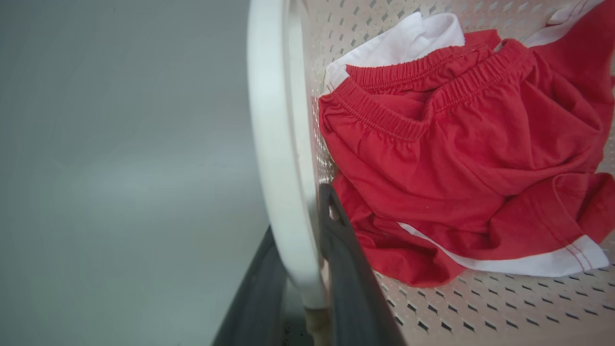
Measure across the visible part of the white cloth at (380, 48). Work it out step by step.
Real size ~ 10.4 cm
Edge pixels: (327, 68), (458, 21)
Size in the image = sqrt((458 - 327)**2 + (68 - 21)**2) = 139 px
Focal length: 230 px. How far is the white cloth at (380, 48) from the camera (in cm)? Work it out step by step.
Distance = focal length * real size / size in the image = 230 * 10.4 / 139 = 17.2 cm
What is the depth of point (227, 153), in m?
0.347
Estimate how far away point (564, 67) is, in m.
0.170
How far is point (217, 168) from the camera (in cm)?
34.8
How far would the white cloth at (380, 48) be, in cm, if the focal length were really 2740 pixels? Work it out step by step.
Distance = focal length * real size / size in the image = 2740 * 10.4 / 139 = 205.0 cm
